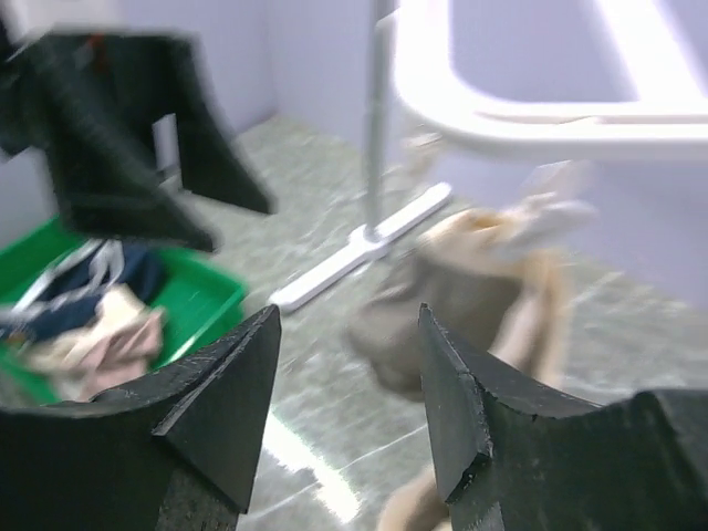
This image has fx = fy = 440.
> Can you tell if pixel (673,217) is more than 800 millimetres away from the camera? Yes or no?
No.
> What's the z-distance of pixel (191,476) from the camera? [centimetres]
7.5 centimetres.
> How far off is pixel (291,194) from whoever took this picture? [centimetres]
80.1 centimetres.
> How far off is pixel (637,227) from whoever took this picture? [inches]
24.3 inches.
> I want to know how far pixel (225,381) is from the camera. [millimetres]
91 millimetres.
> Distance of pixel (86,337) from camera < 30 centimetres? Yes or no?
No.
